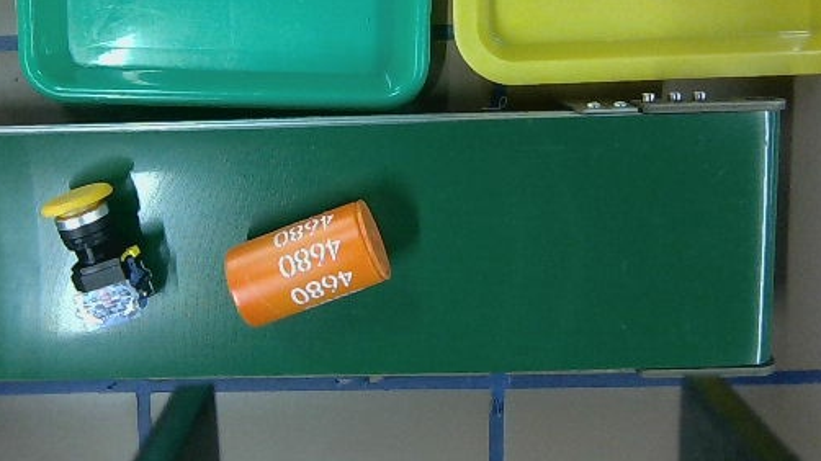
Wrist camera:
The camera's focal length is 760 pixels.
How far to the side of the end effector does the yellow-capped button lie in centimetres?
Answer: left by 18.0 cm
Robot, is the orange cylinder under 50 cm from your finger tips?
Answer: yes
What's the camera depth reading for the yellow-capped button in centimetres?
Answer: 41.8 cm
